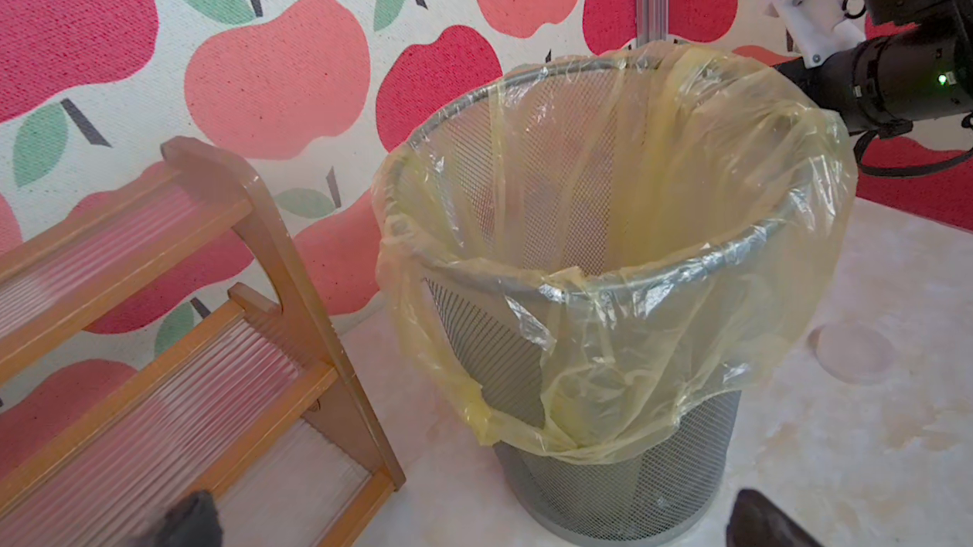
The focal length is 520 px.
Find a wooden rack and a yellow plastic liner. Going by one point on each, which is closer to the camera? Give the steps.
Wooden rack: at (256, 215), depth ≈ 28.6 cm
Yellow plastic liner: at (617, 215), depth ≈ 42.9 cm
Comparison: 28.6 < 42.9
Closer: wooden rack
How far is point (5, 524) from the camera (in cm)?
32.0
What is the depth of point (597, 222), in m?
0.446
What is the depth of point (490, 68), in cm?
66.3
